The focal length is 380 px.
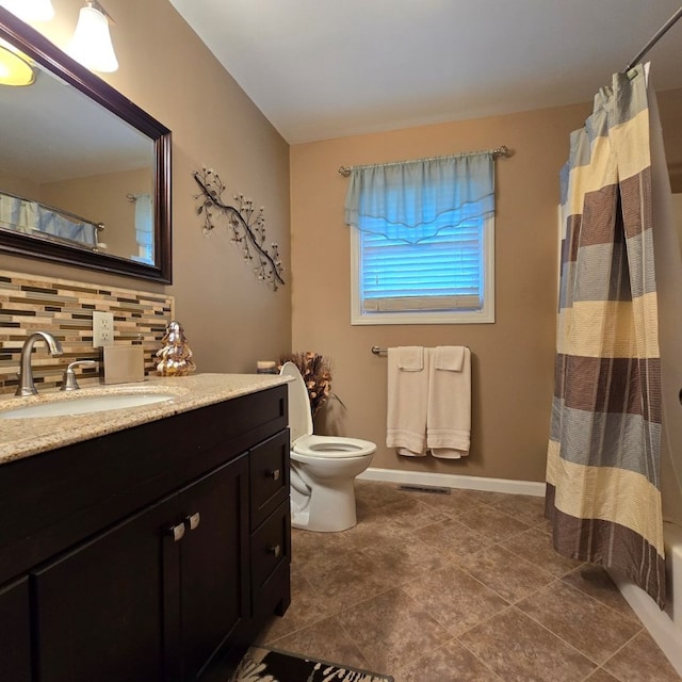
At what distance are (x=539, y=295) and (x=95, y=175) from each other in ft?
7.57

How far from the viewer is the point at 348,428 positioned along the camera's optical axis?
2.67m

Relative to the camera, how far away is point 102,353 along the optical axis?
1229 millimetres

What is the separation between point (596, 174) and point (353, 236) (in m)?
1.46

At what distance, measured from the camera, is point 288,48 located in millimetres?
1841

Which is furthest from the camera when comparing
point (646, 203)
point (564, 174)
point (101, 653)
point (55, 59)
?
point (564, 174)

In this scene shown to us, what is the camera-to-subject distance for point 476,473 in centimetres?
247

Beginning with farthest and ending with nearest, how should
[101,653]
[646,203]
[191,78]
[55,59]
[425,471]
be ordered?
[425,471]
[191,78]
[646,203]
[55,59]
[101,653]

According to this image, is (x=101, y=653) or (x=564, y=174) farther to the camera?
(x=564, y=174)

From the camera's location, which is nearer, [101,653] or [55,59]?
[101,653]

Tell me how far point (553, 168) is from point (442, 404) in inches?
62.2

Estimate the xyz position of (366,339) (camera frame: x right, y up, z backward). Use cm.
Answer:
(17, 1, -262)

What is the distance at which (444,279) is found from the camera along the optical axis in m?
2.50

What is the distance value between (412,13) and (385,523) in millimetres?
2389

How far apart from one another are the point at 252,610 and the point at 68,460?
81cm

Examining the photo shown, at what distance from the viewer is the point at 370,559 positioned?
1679 mm

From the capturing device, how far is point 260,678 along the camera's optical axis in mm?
1097

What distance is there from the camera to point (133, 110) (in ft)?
4.39

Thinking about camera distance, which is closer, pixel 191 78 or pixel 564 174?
pixel 191 78

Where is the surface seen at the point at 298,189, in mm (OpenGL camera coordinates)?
(-299, 1078, -2721)

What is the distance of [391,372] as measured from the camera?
2504mm

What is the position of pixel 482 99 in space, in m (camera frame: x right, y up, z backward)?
(0.82, 1.41, -2.24)

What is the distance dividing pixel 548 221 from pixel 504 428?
4.29ft
